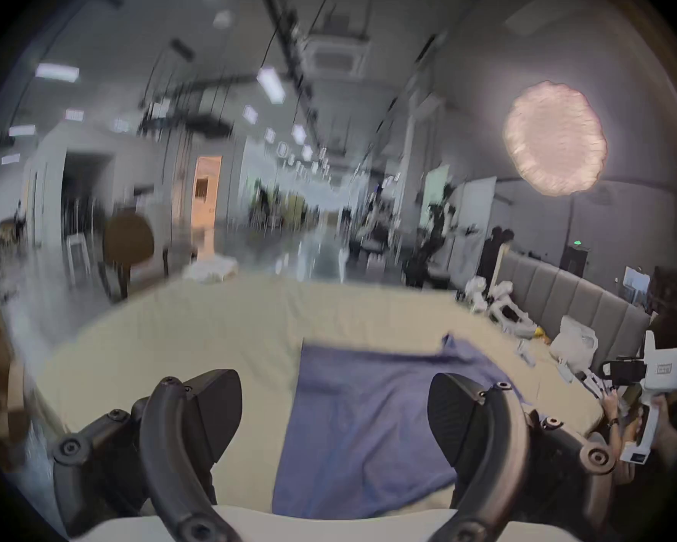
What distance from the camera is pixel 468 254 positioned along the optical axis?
3.01 meters

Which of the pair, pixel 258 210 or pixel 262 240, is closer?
pixel 262 240

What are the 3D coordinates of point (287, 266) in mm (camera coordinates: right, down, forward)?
(-794, -76, 3279)

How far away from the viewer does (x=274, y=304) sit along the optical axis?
32.64 inches

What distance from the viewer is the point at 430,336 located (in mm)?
742

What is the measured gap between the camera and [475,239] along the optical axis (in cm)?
282.1

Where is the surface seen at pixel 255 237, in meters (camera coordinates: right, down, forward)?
(-2.156, -0.888, 5.323)

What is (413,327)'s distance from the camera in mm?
804

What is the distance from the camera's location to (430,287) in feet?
9.39

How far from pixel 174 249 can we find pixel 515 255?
7.421ft

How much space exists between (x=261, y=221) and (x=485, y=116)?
842.9 cm

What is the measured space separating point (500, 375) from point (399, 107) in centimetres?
814.6

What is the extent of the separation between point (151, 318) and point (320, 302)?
67.8 centimetres

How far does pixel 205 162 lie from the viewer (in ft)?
19.61

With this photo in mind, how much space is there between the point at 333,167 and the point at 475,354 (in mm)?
7882

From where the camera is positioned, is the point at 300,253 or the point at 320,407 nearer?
the point at 320,407

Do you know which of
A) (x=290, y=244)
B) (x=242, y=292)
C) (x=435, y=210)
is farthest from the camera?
(x=290, y=244)

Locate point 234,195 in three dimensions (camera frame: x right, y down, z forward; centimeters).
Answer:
(-342.2, -253.2, 637.9)

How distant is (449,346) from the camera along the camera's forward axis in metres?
0.64

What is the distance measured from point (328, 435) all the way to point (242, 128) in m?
8.62

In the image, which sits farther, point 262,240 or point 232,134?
point 232,134

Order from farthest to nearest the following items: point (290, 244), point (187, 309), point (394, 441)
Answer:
point (290, 244) → point (187, 309) → point (394, 441)

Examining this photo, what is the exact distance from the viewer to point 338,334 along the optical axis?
2.245 ft
